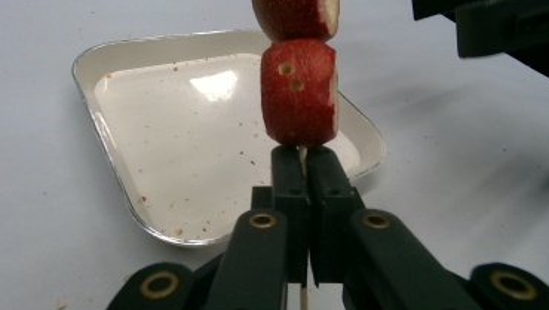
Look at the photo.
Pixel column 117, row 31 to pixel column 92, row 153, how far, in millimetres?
My estimate is 123 mm.
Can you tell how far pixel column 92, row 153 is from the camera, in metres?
0.164 m.
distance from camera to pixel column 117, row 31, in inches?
The depth is 9.5 in.
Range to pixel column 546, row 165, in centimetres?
Roughly 25.9 cm.
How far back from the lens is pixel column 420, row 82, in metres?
Roughly 0.304 m from the viewpoint.
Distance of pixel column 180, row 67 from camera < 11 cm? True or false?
False.
